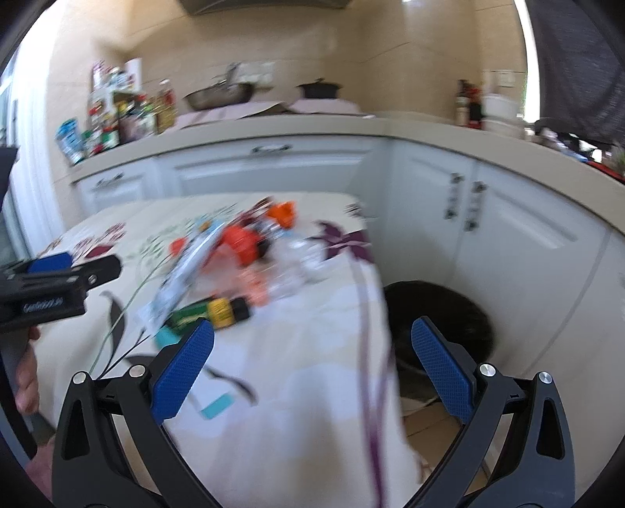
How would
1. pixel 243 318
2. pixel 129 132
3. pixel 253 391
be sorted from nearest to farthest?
pixel 253 391
pixel 243 318
pixel 129 132

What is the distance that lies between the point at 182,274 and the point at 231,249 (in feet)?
0.215

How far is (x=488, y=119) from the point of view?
0.655 metres

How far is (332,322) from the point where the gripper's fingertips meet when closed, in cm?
7.4

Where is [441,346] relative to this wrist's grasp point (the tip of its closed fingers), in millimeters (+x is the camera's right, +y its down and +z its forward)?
(50, 1, -48)

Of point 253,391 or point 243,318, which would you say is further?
point 243,318

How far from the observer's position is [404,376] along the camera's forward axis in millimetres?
328

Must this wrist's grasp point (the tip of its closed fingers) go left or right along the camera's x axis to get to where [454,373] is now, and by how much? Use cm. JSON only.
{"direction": "right", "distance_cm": 5.0}

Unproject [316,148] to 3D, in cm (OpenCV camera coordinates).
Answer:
(0.8, -33.6, 73.4)

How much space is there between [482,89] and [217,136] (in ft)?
3.633

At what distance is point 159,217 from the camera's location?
42.7cm

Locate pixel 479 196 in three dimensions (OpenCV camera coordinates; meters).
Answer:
(0.363, -0.121, 0.425)

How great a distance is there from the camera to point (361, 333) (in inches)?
7.30

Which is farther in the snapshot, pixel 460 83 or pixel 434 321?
pixel 460 83

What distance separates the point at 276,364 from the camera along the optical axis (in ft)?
0.526

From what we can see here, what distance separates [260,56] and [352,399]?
140.8 centimetres

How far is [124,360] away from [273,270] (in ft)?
0.554

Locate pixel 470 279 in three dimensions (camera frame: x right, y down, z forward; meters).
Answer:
(0.386, 0.067, 0.502)

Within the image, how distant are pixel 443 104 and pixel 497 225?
70.1 centimetres

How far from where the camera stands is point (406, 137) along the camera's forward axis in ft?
2.146

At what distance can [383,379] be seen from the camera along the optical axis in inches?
5.78

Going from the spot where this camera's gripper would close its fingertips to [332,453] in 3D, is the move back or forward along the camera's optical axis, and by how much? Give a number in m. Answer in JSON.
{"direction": "back", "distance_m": 0.027}

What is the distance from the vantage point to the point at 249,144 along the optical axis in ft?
2.233

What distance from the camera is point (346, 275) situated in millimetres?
255

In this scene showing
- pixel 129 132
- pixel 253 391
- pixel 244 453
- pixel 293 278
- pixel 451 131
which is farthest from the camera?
pixel 129 132

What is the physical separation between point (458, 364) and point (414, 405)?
392 mm
